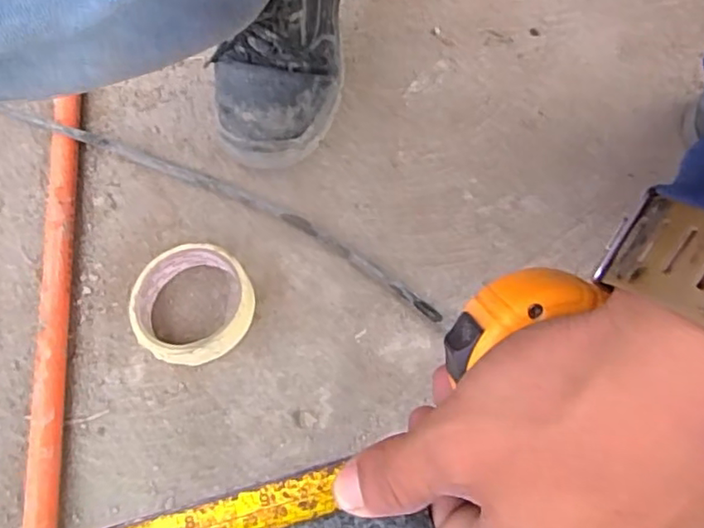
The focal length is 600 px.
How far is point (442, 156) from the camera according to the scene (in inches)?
20.31

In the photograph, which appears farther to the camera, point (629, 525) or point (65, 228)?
point (65, 228)

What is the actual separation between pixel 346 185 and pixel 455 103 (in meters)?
0.129

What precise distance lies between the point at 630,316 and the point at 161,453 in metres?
0.364

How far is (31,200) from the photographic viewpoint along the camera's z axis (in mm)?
524

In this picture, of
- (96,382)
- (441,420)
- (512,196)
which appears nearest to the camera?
(441,420)

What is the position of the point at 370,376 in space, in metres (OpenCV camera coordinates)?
(0.014, 0.082, 0.438)

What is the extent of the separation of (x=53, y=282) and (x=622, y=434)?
0.444m

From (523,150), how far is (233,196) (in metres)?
0.252

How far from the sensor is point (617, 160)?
50.8cm

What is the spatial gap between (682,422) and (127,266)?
44.4 cm

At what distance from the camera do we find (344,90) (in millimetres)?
552

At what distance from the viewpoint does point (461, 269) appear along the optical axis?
473 mm

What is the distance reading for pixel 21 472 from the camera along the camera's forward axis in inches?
16.60

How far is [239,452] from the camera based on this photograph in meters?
0.418

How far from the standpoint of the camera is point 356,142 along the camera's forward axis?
53.0 cm

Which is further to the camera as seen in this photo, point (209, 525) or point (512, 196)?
point (512, 196)

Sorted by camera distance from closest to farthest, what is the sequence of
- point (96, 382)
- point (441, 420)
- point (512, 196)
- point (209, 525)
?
1. point (441, 420)
2. point (209, 525)
3. point (96, 382)
4. point (512, 196)

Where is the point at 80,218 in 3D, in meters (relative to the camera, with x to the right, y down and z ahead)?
(-0.232, -0.039, 0.513)

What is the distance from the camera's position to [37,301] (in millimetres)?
479

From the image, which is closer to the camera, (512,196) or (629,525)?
(629,525)

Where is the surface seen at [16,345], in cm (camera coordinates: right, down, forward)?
(-25.9, 6.3, 46.2)
